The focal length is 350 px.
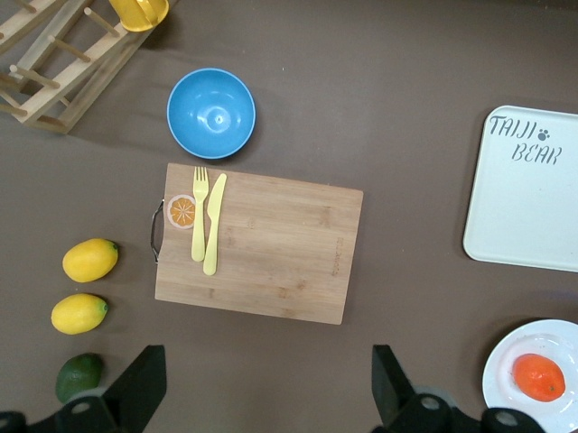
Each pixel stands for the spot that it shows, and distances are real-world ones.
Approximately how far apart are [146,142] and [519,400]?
2.675 feet

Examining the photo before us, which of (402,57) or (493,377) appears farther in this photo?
(493,377)

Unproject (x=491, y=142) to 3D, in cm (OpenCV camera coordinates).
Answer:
(33.8, -13.3, 58.7)

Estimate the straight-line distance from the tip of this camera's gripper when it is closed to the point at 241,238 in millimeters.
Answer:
435

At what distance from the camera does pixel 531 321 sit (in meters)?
0.63

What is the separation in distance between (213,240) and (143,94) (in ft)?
0.88

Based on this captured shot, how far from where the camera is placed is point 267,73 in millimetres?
575

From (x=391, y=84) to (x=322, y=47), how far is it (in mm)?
128

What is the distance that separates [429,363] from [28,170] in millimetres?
786

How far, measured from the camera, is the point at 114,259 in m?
0.58

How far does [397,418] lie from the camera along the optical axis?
3.90 inches

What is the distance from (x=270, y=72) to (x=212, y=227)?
27.4cm

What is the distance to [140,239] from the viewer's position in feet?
1.99

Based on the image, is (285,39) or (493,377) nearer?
(285,39)

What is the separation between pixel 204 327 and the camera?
62.7 centimetres

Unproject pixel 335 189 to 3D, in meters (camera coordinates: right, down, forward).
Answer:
(0.073, -0.051, 0.583)

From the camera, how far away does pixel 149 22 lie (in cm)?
49.5

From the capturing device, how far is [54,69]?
57.5cm

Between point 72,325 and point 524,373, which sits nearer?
point 72,325

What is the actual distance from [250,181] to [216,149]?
7.6 centimetres

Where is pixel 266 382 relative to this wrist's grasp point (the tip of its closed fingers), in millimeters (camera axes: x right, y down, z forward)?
(-36, 237, 477)

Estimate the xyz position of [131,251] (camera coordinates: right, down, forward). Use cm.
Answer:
(-28.0, 5.4, 60.9)

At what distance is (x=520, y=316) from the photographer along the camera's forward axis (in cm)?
63.1

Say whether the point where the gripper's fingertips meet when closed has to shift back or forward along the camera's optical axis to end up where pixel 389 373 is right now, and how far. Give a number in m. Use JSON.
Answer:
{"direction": "back", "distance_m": 0.042}

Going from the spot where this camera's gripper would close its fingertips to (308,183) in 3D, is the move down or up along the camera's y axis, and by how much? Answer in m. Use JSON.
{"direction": "up", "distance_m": 0.123}
